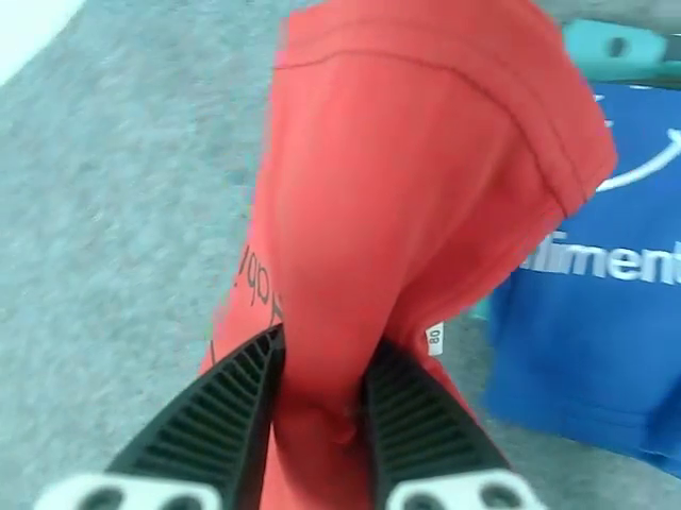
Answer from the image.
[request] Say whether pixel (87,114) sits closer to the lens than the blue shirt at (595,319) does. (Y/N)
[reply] N
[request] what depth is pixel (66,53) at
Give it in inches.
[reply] 13.2in
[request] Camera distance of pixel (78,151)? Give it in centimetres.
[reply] 33.0cm
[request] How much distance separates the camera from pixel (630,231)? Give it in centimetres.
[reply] 20.6cm
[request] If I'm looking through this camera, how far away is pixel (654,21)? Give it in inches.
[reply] 10.3in
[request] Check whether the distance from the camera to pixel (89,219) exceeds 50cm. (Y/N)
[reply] N
